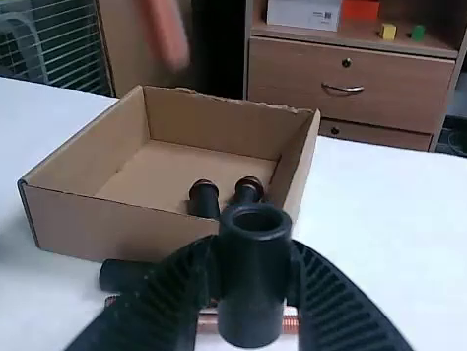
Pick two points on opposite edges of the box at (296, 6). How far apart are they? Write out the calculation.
Real size ≈ 20.9 cm
Edge pixels: (268, 3), (340, 11)
Size in the image = √((340 − 268)² + (11 − 3)²) = 72 px
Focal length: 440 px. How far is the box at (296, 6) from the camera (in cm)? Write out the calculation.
Depth = focal length × real size / size in the image = 440 × 20.9 / 72 = 127.7 cm
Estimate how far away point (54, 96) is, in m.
0.48
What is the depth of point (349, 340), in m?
0.09
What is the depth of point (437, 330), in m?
0.25
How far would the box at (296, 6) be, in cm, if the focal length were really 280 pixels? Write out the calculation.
Depth = focal length × real size / size in the image = 280 × 20.9 / 72 = 81.3 cm
